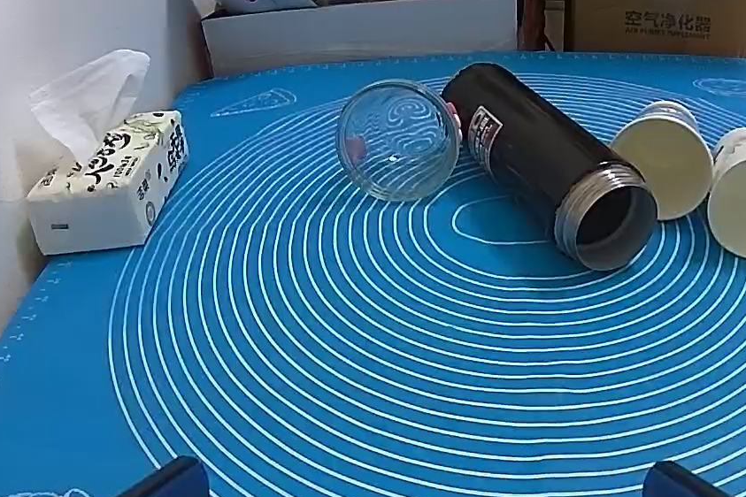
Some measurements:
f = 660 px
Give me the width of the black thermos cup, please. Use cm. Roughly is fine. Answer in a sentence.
I'd say 6 centimeters.
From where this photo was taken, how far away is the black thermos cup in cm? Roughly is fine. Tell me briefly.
Maybe 36 centimeters.
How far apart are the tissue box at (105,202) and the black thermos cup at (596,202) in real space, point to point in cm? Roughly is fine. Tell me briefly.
Estimated: 32 centimeters.
